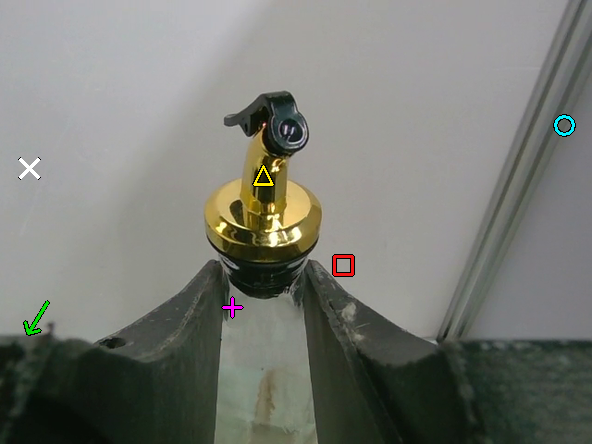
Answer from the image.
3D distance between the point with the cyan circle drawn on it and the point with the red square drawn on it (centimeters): 31.2
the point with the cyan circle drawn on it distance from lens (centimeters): 47.2
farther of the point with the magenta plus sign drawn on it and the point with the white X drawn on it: point with the white X drawn on it
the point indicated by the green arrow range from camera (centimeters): 54.0
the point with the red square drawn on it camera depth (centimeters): 58.3
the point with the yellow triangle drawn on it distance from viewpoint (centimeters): 10.1
